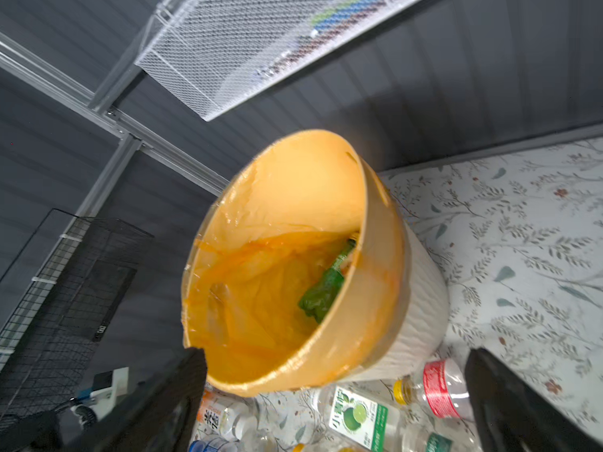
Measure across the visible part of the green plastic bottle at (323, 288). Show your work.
Actual size ≈ 15.0 cm
Opposite edges: (307, 316), (353, 240)
Apparent size = sqrt((353 - 307)^2 + (316 - 240)^2) = 89 px
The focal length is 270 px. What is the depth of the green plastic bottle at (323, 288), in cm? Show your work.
Depth = focal length * actual size / apparent size = 270 * 15.0 / 89 = 45.5 cm
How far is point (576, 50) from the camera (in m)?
0.346
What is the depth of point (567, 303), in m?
0.347
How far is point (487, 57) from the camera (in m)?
0.378
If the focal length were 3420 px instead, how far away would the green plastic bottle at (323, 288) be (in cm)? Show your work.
Depth = focal length * actual size / apparent size = 3420 * 15.0 / 89 = 576.4 cm
